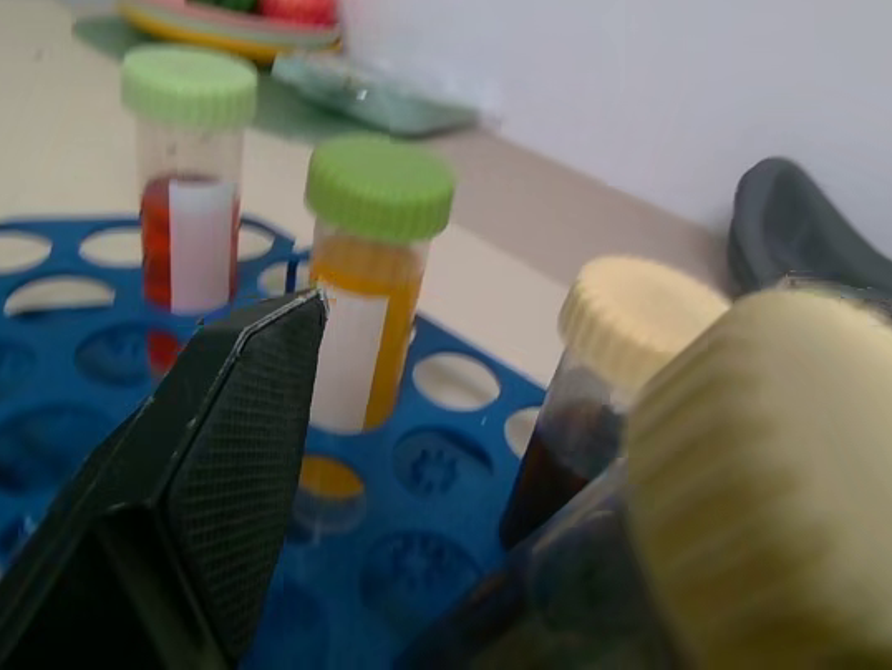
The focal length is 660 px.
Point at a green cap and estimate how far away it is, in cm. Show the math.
Pixel: (375, 188)
Opposite edges: (309, 175), (452, 199)
Size in pixels = √((452 − 309)² + (199 − 175)²) = 145 px
Real size ≈ 3.4 cm
Depth = focal length × real size / size in pixels = 660 × 3.4 / 145 = 15.5 cm
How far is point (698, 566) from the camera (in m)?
0.06
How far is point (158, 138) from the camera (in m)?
0.18
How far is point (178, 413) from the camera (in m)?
0.06
